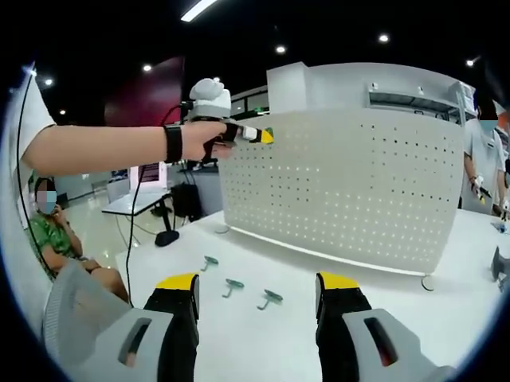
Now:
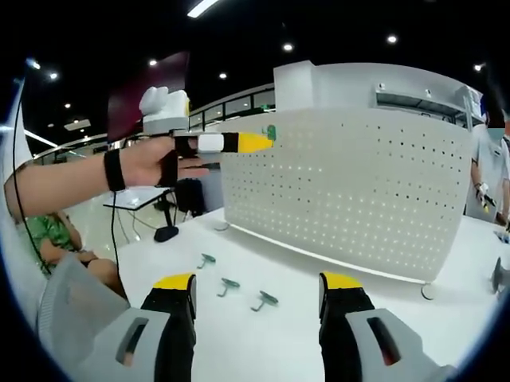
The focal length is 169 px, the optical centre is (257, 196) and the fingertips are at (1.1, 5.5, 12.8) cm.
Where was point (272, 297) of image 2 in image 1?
[277, 295]
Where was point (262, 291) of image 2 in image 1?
[267, 290]
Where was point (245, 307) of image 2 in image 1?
[250, 306]
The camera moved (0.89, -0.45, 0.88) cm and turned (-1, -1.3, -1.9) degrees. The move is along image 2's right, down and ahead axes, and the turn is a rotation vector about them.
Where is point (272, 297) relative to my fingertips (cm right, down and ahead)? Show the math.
Same point in image 1: (277, 295)
Lens distortion: too large to triangulate
Depth ≈ 27.8 cm
Right of the camera ≈ 2.8 cm
Down from the camera ≈ 19.0 cm
Offset = (right, down, depth) - fingertips = (2.8, 19.0, 27.8) - (1.1, 5.5, 12.8) = (1.7, 13.5, 15.0) cm
Between the fingers? no
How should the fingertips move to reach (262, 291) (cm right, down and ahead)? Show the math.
Same point in image 1: (267, 290)
Lens distortion: too large to triangulate
Depth ≈ 29.3 cm
Right of the camera ≈ 1.0 cm
Down from the camera ≈ 18.6 cm
Offset = (right, down, depth) - fingertips = (1.0, 18.6, 29.3) - (1.1, 5.5, 12.8) = (-0.1, 13.1, 16.5) cm
Between the fingers? no
